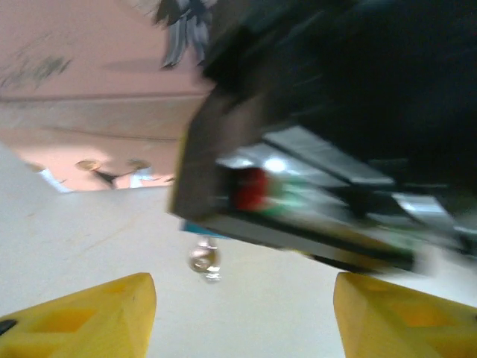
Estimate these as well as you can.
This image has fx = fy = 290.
What distance lies between the small silvery key at pixel x=203, y=259 and the tips of the gripper? Answer in inches.
Answer: 3.4
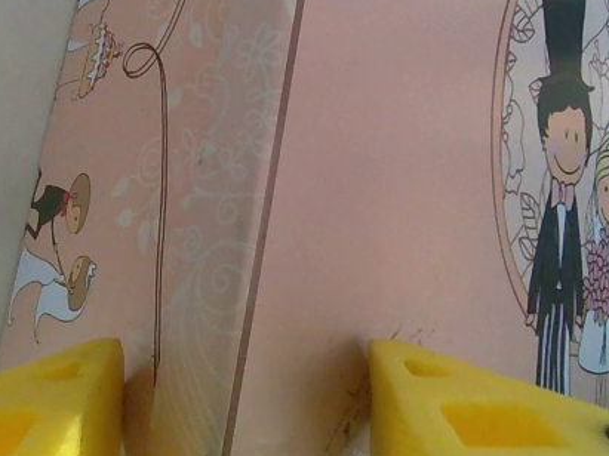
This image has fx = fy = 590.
What distance lies between the pink box at pixel x=409, y=95 and the tips of the gripper? Answer in inches.
Answer: 2.2
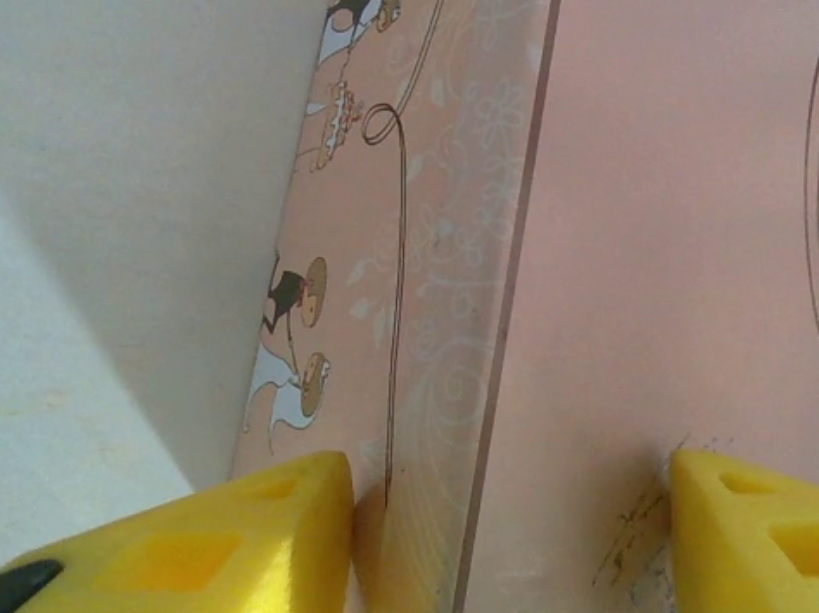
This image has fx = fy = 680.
What distance lies between the pink box at pixel x=685, y=218 and the tips of the gripper? Answer in inches.
Answer: 1.8
